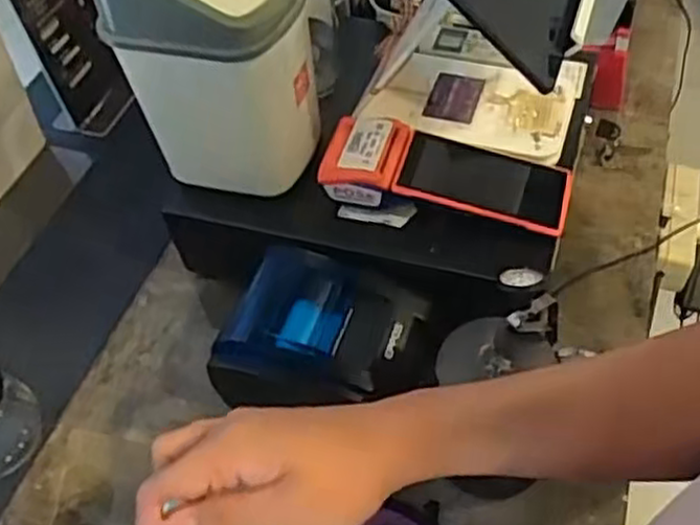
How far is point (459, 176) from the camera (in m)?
0.67
